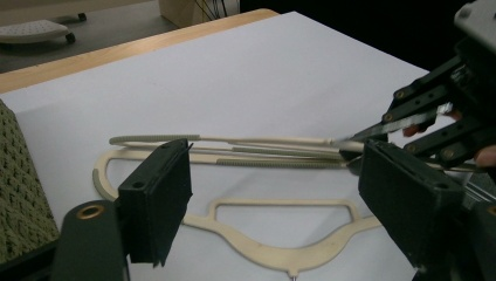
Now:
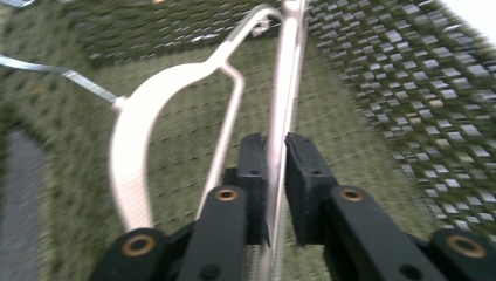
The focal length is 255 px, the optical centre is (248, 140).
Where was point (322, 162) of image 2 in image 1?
on the gripper
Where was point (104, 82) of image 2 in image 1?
out of view
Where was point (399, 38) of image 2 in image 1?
out of view
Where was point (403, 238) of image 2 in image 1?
on the gripper
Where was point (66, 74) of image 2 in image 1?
out of view
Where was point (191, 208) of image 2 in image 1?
out of view
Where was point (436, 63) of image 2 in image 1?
out of view
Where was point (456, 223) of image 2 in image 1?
out of view
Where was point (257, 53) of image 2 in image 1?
out of view
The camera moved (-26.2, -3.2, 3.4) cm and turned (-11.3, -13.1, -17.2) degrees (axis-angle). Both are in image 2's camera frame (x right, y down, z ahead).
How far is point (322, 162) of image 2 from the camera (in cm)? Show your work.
Match in image 1: it moves with the camera, so can't triangulate
Depth by eye ≈ 8.5 cm
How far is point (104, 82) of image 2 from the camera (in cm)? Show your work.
Match in image 1: out of view, so can't triangulate
Depth by eye ≈ 25.4 cm
